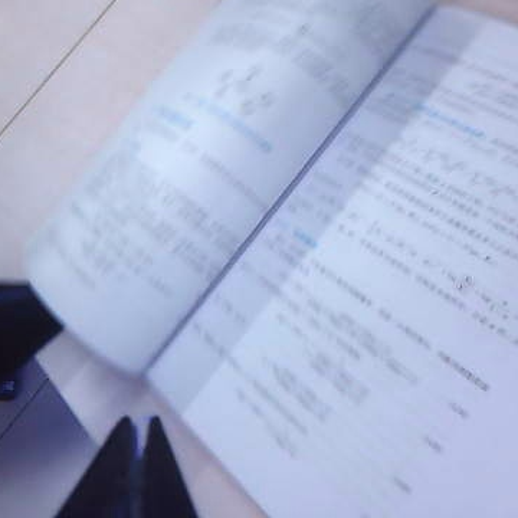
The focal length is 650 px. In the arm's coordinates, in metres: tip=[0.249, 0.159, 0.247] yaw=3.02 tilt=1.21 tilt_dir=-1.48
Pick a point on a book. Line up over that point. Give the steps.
Book: pixel (386, 230)
Where the gripper would land: below the picture
Offset right in the picture ≈ -0.002 m
Offset up in the picture ≈ 0.135 m
Picture right, in the arm's axes = (cos(yaw), sin(yaw)) = (cos(3.02), sin(3.02)) = (-0.993, 0.121)
Picture up, in the arm's axes = (-sin(yaw), cos(yaw)) = (-0.121, -0.993)
Move = offset right × picture right + offset up × picture up = -0.002 × (-0.993, 0.121) + 0.135 × (-0.121, -0.993) = (-0.014, -0.134) m
New position = tip + move = (0.249, 0.159) + (-0.014, -0.134) = (0.235, 0.025) m
Distance to move = √((-0.014)² + (-0.134)²) = 0.135 m
Lined up before the move (within 0.02 m)? 0.135 ≥ 0.02, so no
